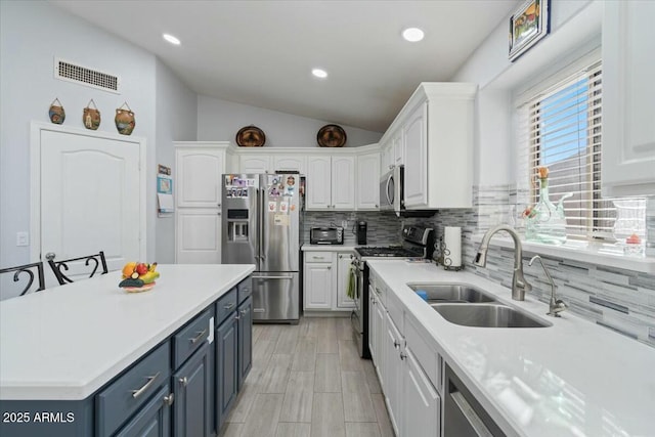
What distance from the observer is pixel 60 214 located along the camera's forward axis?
2883mm

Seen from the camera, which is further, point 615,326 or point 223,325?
point 223,325

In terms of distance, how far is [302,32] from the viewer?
2373 millimetres

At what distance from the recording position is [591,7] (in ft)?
3.84

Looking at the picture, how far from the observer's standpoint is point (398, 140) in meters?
2.95

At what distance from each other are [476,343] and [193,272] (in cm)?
176

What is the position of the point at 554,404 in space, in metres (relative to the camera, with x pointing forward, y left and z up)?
(0.65, -0.47, -0.39)

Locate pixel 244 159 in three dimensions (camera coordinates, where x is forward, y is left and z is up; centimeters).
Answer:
(424, 114, 81)

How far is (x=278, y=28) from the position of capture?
241 centimetres

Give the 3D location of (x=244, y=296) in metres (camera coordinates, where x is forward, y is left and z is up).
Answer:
(2.17, 0.59, -0.55)

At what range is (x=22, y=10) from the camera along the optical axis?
2.63m

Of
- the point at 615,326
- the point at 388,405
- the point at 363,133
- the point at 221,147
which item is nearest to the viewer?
the point at 615,326

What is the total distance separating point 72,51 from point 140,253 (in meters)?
2.03

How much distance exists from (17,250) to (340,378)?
2949mm

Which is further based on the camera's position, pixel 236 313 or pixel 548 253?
pixel 236 313

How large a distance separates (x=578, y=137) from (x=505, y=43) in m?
0.71

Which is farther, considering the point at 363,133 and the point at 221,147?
the point at 363,133

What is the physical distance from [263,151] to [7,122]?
2.44 meters

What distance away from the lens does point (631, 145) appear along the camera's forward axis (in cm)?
69

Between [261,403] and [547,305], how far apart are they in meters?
1.88

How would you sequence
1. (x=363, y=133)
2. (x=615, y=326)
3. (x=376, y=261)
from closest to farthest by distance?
(x=615, y=326) → (x=376, y=261) → (x=363, y=133)

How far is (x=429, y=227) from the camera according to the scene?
3016mm

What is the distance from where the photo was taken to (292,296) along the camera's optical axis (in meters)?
3.77
